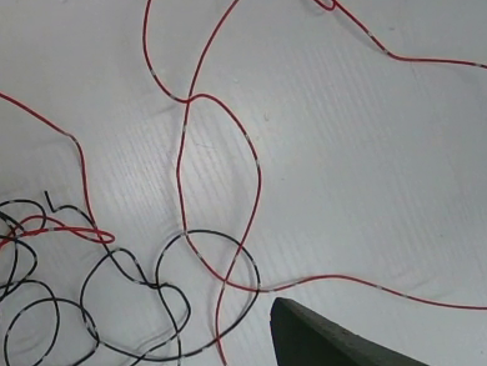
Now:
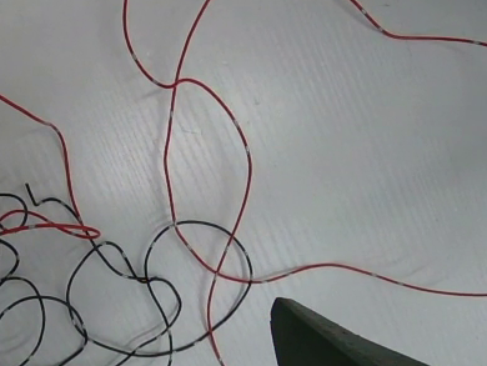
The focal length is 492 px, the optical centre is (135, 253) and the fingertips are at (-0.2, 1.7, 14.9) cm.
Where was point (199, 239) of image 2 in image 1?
[209, 248]
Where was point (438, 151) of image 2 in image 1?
[442, 169]
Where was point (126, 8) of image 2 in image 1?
[146, 26]
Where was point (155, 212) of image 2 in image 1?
[167, 221]
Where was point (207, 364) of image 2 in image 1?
out of view
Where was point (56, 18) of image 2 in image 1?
[79, 35]
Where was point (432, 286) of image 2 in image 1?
[436, 299]
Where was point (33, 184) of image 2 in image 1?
[51, 191]
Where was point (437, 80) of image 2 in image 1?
[441, 100]
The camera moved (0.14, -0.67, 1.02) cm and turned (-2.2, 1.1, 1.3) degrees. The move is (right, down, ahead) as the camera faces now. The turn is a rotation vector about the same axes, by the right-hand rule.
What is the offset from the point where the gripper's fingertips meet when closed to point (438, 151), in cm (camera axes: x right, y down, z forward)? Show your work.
Match in image 1: (442, 169)
Lens distortion: small
Without the rotation = (442, 169) rotated by (2.2, -1.1, -1.3) degrees = (429, 144)
Disparity in x = 429 − 438 = -9 px, too small to triangulate
Depth ≈ 26.8 cm
Right of the camera ≈ 16.7 cm
Down from the camera ≈ -5.7 cm
Offset = (right, down, depth) − fingertips = (16.7, -5.7, 26.8) − (-0.2, 1.7, 14.9) = (16.9, -7.4, 11.9) cm
Is that point where the fingertips would close? no
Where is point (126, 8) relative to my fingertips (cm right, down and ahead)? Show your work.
Match in image 1: (146, 26)
Lens distortion: small
Without the rotation = (146, 26) rotated by (2.2, -1.1, -1.3) degrees = (131, 3)
Disparity in x = 131 − 126 = 5 px, too small to triangulate
Depth ≈ 23.0 cm
Right of the camera = (x − centre x) × depth ÷ focal length = (126 − 135) × 23.0 ÷ 492 = -0.4 cm
Down from the camera = (y − centre y) × depth ÷ focal length = (8 − 253) × 23.0 ÷ 492 = -11.5 cm
Offset = (right, down, depth) − fingertips = (-0.4, -11.5, 23.0) − (-0.2, 1.7, 14.9) = (-0.2, -13.2, 8.1) cm
Is that point where the fingertips would close? no
